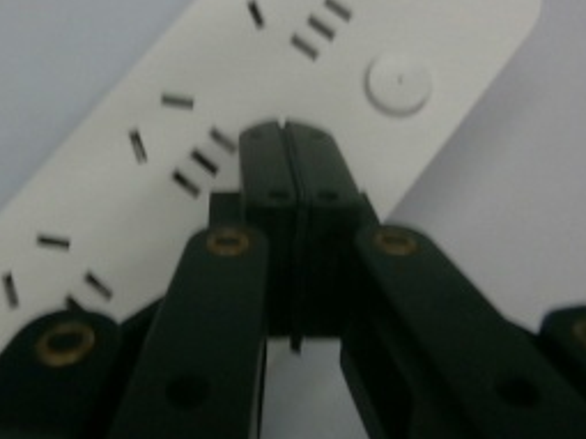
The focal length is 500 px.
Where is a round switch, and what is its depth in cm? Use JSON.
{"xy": [398, 74], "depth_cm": 11.2}
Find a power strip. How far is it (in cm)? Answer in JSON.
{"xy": [355, 28], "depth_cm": 11.6}
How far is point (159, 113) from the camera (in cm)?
11.3
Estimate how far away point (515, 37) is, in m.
0.115
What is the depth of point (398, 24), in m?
0.116
